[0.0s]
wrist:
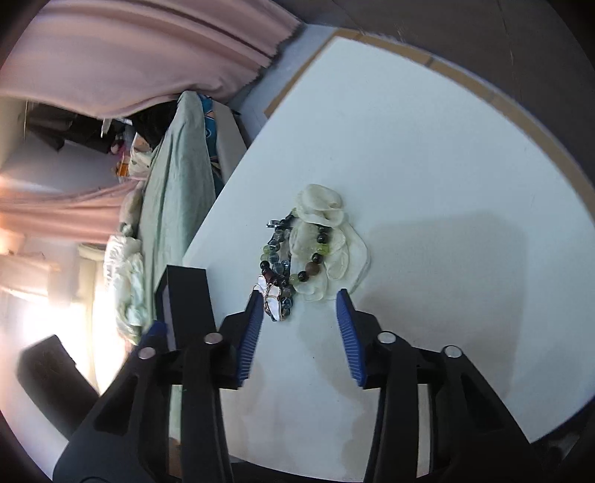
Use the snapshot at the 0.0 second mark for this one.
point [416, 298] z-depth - 11cm
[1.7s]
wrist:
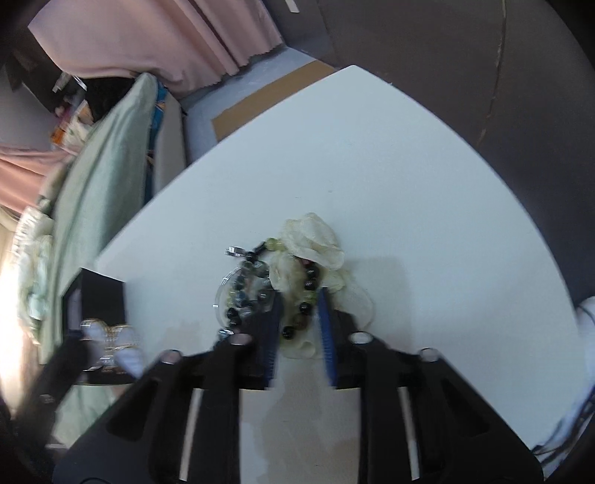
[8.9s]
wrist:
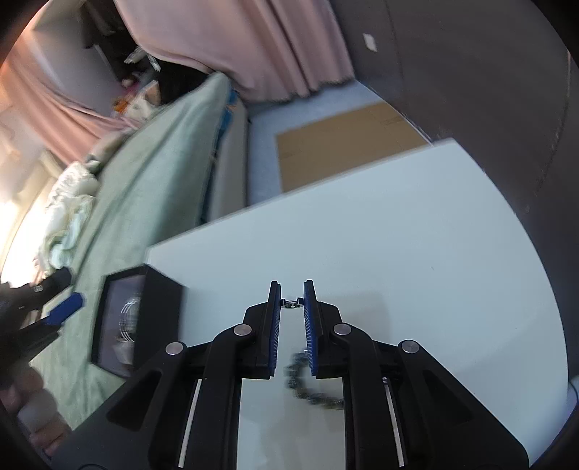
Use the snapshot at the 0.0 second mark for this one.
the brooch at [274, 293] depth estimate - 18cm
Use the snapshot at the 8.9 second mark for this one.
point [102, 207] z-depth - 58cm
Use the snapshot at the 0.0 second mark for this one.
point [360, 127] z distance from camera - 15cm
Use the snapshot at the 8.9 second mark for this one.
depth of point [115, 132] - 119cm
